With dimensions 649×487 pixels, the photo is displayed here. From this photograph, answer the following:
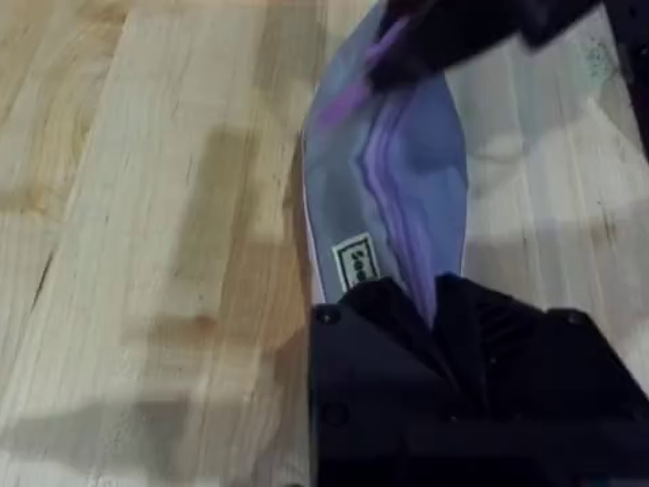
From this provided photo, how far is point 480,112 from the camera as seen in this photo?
1.176 feet

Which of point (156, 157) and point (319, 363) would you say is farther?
point (156, 157)

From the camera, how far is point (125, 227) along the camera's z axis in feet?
0.871

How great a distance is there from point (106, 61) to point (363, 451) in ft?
0.964

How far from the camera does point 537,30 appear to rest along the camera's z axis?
0.150m

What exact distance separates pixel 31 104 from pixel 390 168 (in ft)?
0.736

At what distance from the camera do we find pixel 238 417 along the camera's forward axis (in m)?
0.237

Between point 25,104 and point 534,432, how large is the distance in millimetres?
310

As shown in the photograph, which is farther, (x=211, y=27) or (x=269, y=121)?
(x=211, y=27)

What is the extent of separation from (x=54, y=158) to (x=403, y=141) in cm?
19.9

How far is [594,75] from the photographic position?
402 millimetres

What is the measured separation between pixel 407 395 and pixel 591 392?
51 mm

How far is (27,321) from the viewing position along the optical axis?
235 millimetres

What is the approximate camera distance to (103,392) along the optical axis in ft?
0.751

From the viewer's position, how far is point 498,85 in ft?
1.229

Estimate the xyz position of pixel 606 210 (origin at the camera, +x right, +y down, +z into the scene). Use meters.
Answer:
(0.191, -0.022, 0.344)

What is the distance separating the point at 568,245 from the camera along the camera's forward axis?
12.78 inches

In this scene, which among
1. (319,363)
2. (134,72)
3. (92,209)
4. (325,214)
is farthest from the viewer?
(134,72)

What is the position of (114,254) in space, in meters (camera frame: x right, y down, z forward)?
(-0.112, 0.006, 0.258)

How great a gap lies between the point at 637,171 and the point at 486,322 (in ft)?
0.895

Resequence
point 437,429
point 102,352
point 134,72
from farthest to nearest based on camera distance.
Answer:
point 134,72
point 102,352
point 437,429

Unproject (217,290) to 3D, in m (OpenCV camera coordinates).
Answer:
(-0.058, 0.025, 0.262)

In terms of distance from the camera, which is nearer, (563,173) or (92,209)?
(92,209)
